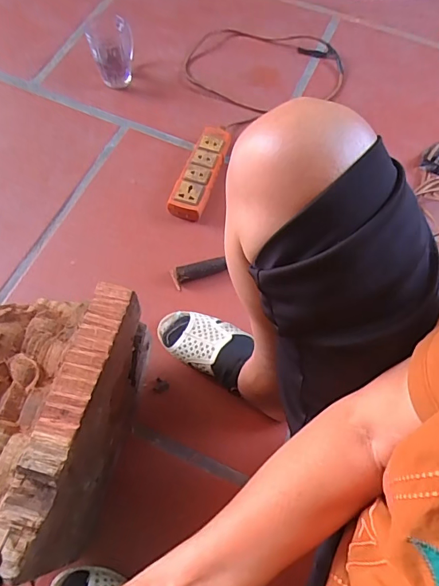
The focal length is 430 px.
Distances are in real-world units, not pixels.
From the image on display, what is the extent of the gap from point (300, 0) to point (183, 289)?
2.777 feet

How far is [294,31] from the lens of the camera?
39.67 inches

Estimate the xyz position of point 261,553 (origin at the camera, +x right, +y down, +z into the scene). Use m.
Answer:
(0.030, 0.185, 0.307)

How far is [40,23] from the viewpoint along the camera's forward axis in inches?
41.61

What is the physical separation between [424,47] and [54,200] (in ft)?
2.910

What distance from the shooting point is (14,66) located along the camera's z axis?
102.3 centimetres

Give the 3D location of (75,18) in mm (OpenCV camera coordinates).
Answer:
(-369, -705, 1109)

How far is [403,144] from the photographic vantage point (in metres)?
0.883

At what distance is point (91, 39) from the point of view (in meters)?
0.843

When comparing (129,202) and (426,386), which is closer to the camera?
(426,386)

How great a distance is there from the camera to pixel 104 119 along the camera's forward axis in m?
0.897

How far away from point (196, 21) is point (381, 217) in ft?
3.311

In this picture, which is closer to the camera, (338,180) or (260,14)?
(338,180)

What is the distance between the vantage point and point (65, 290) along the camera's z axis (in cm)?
73.8

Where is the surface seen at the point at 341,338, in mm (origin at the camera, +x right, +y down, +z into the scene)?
(91, 34, 319)

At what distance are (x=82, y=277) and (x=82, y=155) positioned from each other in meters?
0.266

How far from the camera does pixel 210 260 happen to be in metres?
0.721

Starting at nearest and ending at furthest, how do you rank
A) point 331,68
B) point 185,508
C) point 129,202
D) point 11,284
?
point 185,508
point 11,284
point 129,202
point 331,68

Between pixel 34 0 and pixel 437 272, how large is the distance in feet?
3.875

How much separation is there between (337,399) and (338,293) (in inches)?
4.33

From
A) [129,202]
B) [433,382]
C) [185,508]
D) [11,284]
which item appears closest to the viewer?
[433,382]

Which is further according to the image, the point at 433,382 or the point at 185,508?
the point at 185,508

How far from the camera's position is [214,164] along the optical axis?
2.654ft
